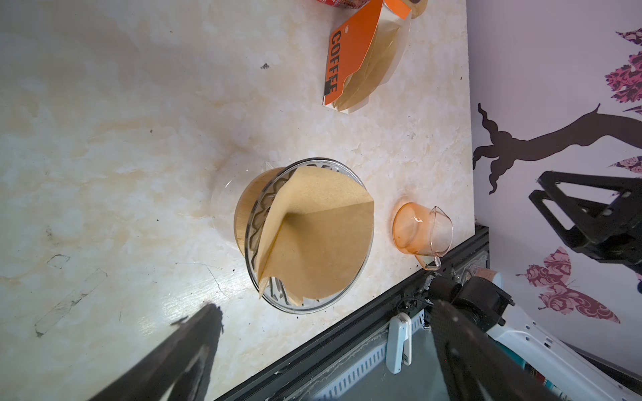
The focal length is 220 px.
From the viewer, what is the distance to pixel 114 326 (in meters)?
0.245

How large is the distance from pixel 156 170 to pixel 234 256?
5.41 inches

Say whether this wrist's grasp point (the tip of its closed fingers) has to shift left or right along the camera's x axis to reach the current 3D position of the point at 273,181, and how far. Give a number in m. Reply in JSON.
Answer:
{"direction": "left", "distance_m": 0.033}

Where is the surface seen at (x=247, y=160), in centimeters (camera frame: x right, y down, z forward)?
(-10.6, -4.0, 31.0)

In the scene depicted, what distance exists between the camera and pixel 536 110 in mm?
561

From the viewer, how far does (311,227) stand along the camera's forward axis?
21.6 centimetres

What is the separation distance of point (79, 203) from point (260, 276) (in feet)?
0.751

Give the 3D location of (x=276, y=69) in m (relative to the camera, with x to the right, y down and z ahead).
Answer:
(-0.069, -0.166, 0.326)

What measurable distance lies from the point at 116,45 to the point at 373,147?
1.239 feet

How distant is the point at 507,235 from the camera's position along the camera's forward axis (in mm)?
668

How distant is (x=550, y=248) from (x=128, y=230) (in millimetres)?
889

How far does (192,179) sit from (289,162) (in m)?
0.131

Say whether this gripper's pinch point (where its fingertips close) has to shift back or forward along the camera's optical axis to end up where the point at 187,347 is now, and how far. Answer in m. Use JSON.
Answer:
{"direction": "back", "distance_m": 0.020}

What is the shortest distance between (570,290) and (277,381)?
0.738m

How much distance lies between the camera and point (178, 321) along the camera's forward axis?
27.7 cm

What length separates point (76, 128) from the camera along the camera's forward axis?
0.727 feet

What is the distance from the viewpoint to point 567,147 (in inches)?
20.78

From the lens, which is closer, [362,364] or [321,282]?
[321,282]

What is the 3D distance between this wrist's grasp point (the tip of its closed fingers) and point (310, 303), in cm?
6.8

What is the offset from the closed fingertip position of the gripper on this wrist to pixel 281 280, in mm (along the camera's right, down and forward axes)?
(-26, 2, 47)

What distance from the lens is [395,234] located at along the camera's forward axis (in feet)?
1.547

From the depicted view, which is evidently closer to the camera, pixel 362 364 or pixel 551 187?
pixel 551 187

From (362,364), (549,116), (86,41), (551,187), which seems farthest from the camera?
(549,116)

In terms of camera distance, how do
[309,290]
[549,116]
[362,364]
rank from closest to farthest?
[309,290] → [362,364] → [549,116]

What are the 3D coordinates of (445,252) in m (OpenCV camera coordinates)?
(0.252, 0.120, 0.468)

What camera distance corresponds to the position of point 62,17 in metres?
0.213
